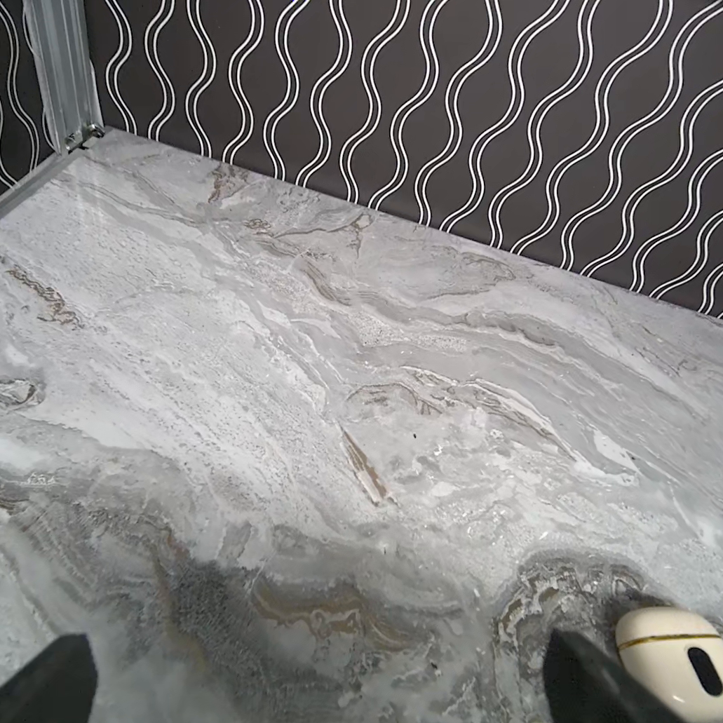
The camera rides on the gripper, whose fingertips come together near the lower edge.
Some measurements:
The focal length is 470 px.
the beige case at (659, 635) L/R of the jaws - Right.
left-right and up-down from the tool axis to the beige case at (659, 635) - 6.4 inches right; 4.3 inches down.
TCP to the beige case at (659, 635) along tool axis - 3.5 inches.
